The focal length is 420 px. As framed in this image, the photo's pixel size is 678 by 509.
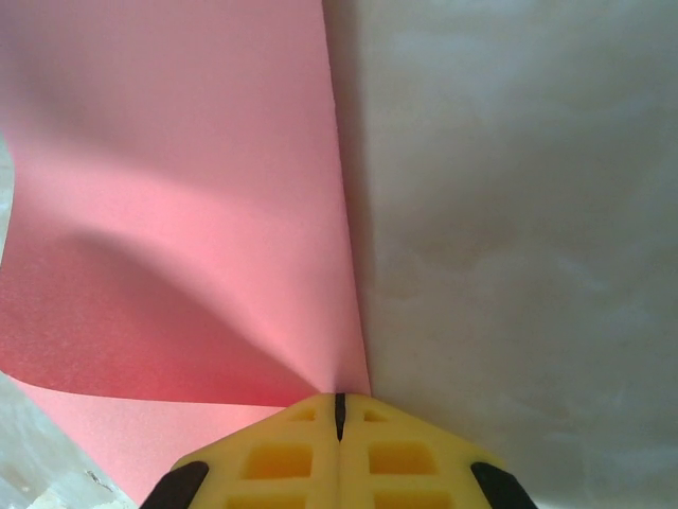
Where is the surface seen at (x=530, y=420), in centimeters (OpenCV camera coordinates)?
(3.5, 3.0, 7.6)

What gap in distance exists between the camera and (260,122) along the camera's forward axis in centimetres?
7.5

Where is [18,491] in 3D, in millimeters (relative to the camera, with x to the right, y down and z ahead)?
(-162, 118, 209)

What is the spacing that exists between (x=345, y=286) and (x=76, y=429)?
137 mm

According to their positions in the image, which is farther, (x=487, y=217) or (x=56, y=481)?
(x=56, y=481)

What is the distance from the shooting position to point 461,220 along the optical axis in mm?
68

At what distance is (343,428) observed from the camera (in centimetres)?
7.4

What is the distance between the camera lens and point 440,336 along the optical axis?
0.254 ft

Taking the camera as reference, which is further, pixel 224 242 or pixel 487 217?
pixel 224 242

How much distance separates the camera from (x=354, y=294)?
0.081 metres

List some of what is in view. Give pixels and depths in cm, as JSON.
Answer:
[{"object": "sheet", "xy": [181, 159], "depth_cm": 8.5}]

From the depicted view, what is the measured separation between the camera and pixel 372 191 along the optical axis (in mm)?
72

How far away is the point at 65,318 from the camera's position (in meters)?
0.116

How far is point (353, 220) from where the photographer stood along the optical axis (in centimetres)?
7.6

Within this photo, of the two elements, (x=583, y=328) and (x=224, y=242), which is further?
(x=224, y=242)

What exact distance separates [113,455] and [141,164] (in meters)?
0.116

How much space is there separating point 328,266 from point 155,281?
0.155ft

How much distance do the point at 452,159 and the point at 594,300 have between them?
3.1cm
